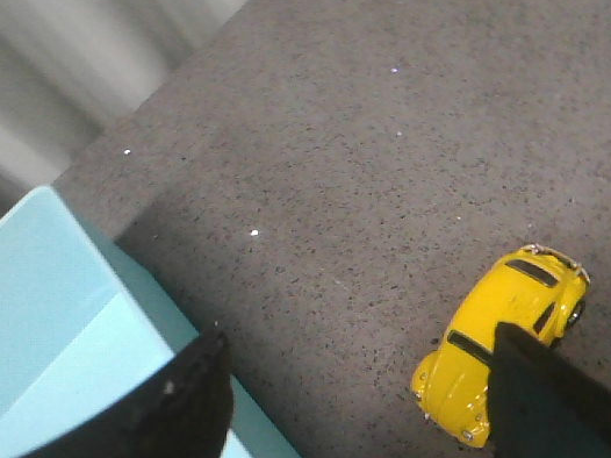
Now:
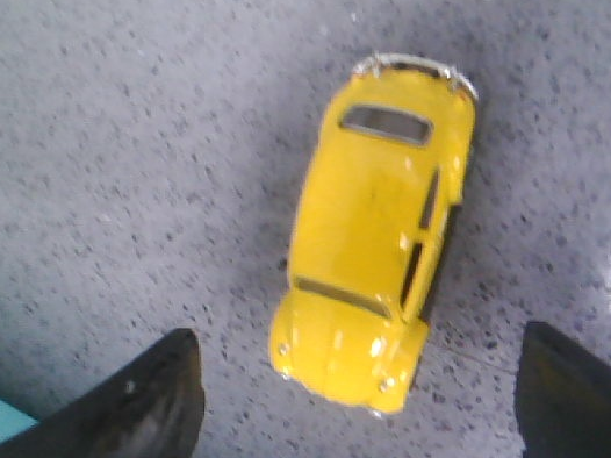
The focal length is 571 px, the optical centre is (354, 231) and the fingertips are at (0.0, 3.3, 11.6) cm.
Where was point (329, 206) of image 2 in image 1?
[485, 299]
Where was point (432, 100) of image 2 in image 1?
[562, 272]
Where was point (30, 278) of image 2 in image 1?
[276, 300]
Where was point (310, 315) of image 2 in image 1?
[450, 359]
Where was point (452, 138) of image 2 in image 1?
[567, 294]
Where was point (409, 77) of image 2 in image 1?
[553, 259]
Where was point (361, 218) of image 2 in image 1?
[502, 309]
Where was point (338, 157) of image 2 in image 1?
[500, 276]
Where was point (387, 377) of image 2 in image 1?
[482, 415]
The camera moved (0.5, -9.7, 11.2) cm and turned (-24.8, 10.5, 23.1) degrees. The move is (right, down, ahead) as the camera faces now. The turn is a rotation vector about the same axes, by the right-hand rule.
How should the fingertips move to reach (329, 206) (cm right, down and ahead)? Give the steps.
Same point in image 1: (485, 299)
Lens distortion: small
Corrected for the turn = (485, 299) rotated by (24.8, -10.5, -23.1) degrees = (349, 14)
Parallax in y = 14 - 206 = -192 px
Pixels from centre = 14 - 231 = -217 px
Depth = (focal length * move down - pixels from centre * move ahead) / parallax = (571 * (-9.7) - (-217) * 11.2) / (-192) = (-5538.7 - (-2430.4)) / (-192) = -3108.3 / (-192) = 16.2 cm
Right of the camera = (x - centre x) * depth / focal length = (329 - 354) * 16.2 / 571 = -0.7 cm
Down from the camera = (y - centre y) * depth / focal length = (206 - 231) * 16.2 / 571 = -0.7 cm
Offset = (right, down, depth) - fingertips = (-0.7, -0.7, 16.2) - (0.0, 3.3, 11.6) = (-0.7, -4.0, 4.6) cm
Between the fingers? no
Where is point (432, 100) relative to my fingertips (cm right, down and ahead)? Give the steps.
Same point in image 1: (562, 272)
Lens distortion: small
Corrected for the turn = (562, 272) rotated by (24.8, -10.5, -23.1) degrees = (412, -45)
Parallax in y = -45 - 100 = -145 px
Pixels from centre = -45 - 231 = -276 px
Depth = (focal length * move down - pixels from centre * move ahead) / parallax = (571 * (-9.7) - (-276) * 11.2) / (-145) = (-5538.7 - (-3091.2)) / (-145) = -2447.5 / (-145) = 16.9 cm
Right of the camera = (x - centre x) * depth / focal length = (432 - 354) * 16.9 / 571 = 2.3 cm
Down from the camera = (y - centre y) * depth / focal length = (100 - 231) * 16.9 / 571 = -3.9 cm
Offset = (right, down, depth) - fingertips = (2.3, -3.9, 16.9) - (0.0, 3.3, 11.6) = (2.3, -7.2, 5.3) cm
Between the fingers? no
